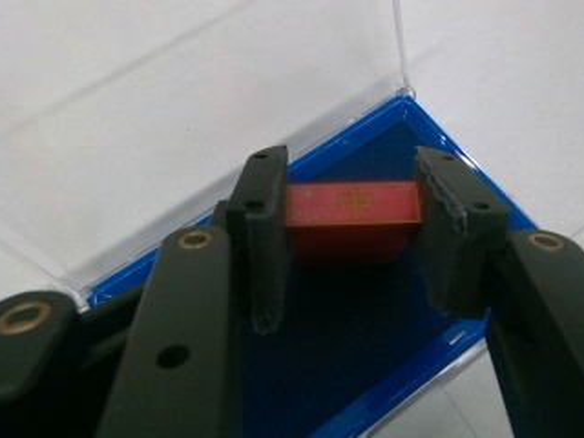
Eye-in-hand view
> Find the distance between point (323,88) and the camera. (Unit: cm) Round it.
17 cm
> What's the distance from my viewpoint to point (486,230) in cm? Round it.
8 cm
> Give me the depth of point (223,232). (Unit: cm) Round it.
8 cm
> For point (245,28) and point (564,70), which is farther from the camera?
point (245,28)
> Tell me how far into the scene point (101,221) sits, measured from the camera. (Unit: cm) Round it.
16 cm
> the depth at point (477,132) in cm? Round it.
15 cm
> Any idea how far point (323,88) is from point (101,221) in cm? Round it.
11 cm
